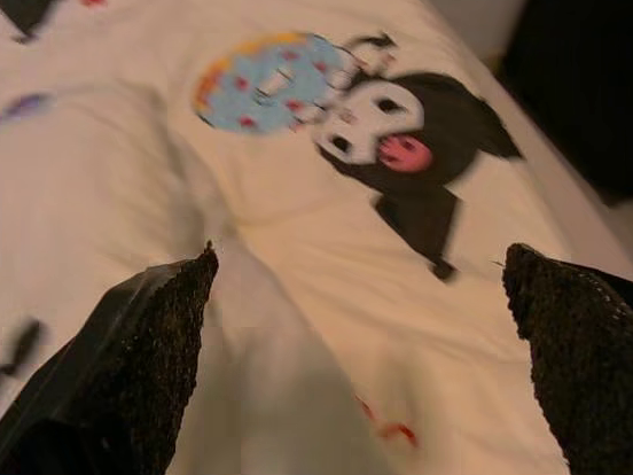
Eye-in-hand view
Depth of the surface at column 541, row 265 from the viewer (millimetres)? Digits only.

94

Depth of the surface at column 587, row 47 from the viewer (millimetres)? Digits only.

870

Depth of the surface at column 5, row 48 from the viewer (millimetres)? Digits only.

403

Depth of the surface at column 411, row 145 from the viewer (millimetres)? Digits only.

362

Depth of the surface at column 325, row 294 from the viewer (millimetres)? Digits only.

300

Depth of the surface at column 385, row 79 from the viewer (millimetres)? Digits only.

398

